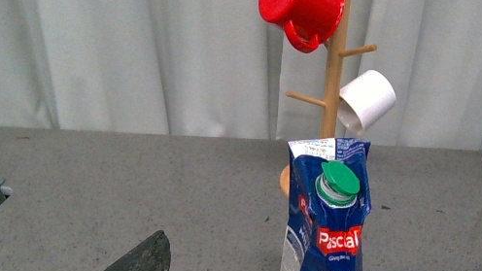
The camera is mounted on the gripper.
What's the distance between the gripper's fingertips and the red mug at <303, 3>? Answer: 35.7 cm
